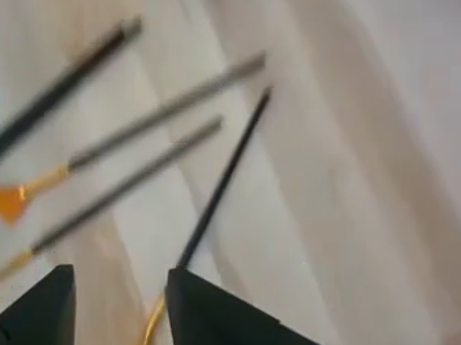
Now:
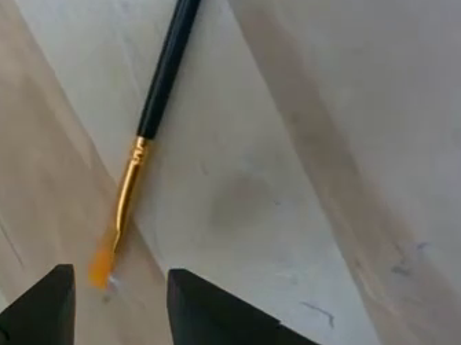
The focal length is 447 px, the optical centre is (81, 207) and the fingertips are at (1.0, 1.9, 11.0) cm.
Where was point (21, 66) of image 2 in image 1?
[116, 256]
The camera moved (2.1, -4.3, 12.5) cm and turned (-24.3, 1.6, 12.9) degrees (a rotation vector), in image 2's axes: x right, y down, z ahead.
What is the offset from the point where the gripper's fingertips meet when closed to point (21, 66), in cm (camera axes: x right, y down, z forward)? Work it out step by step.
In image 1: (116, 256)
Lens distortion: small
Corrected for the turn = (116, 256) rotated by (24.3, -1.6, -12.9) degrees = (93, 55)
Disparity in x = 93 − 21 = 72 px
Pixels from centre = 93 − 81 = 12 px
Depth = (focal length × move right − pixels from centre × move ahead) / disparity = (447 × 2.1 − 12 × 12.5) / 72 = (938.7 − 150) / 72 = 788.7 / 72 = 11.0 cm
Right of the camera = (x − centre x) × depth / focal length = (21 − 81) × 11.0 / 447 = -1.5 cm
Down from the camera = (y − centre y) × depth / focal length = (66 − 207) × 11.0 / 447 = -3.5 cm
From the fingertips = (right, down, depth) − fingertips = (-1.5, -3.5, 11.0) − (1.0, 1.9, 11.0) = (-2.5, -5.4, 0.0) cm
Would the fingertips close on that exact spot? no
